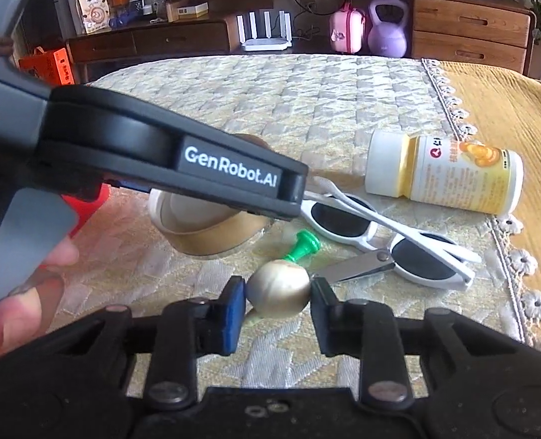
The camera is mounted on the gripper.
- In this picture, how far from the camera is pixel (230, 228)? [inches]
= 6.9
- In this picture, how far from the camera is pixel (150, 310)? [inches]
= 7.9
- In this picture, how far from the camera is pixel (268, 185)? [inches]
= 4.5
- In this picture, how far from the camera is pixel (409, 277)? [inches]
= 7.7
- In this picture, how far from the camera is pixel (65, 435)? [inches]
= 1.7
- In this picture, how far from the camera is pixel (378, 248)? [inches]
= 8.1
